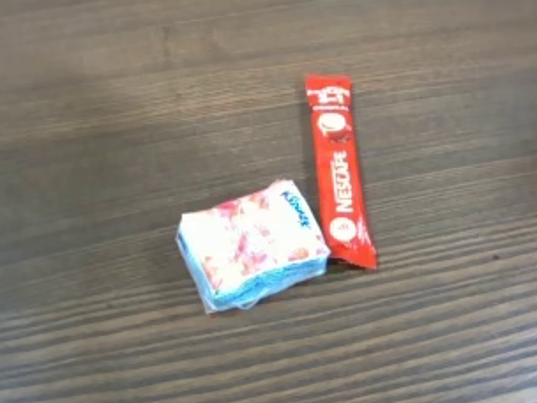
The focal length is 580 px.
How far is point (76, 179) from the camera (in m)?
0.357
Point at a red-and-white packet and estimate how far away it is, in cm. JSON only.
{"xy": [329, 87], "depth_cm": 40.7}
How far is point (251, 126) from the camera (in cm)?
39.3
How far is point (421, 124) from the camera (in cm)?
40.5
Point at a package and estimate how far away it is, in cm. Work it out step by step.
Position in the image: (249, 243)
Edge pixels: (191, 271), (313, 219)
Size in pixels = sqrt((313 - 191)**2 + (271 - 219)**2) = 133 px
Physical size ~ 7.1 cm
Depth = focal length * physical size / size in pixels = 580 * 7.1 / 133 = 31.0 cm
